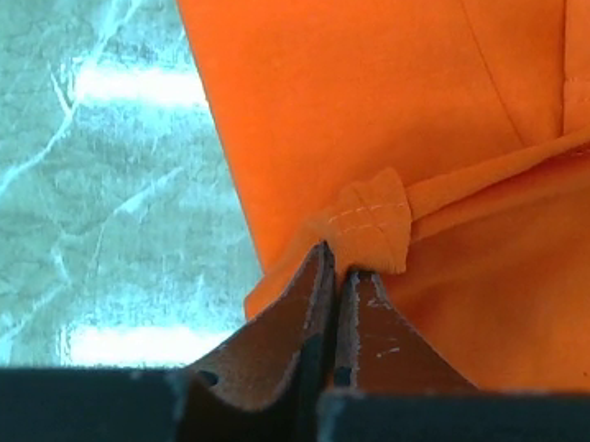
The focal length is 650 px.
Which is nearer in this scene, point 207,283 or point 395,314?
point 395,314

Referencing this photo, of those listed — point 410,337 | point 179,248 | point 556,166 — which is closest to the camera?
point 410,337

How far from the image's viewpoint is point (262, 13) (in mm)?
192

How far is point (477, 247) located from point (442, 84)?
0.05 metres

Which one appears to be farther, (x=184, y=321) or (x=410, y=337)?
(x=184, y=321)

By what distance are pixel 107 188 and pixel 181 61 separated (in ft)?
0.15

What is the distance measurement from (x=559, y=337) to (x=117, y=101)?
153 millimetres

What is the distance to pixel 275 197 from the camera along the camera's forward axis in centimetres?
19.7

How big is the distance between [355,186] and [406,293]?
0.04 m

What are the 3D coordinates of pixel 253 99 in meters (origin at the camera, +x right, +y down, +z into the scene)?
(-0.012, -0.037, 0.196)

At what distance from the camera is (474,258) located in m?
0.19

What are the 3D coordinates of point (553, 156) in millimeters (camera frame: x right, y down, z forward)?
(76, -19, 182)

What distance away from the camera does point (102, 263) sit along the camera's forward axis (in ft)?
0.68

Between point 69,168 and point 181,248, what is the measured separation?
0.136 feet

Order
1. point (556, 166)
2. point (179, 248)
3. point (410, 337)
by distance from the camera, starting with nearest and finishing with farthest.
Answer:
point (410, 337)
point (556, 166)
point (179, 248)

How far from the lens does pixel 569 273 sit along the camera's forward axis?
191 millimetres

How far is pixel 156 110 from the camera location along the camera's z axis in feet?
0.65

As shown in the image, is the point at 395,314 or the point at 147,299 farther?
the point at 147,299

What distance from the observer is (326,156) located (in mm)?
195

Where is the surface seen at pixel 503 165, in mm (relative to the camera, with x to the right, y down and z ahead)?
(61, -16, 182)

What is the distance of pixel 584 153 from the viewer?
183mm

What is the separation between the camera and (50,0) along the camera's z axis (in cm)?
19.7

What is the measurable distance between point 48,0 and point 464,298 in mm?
154
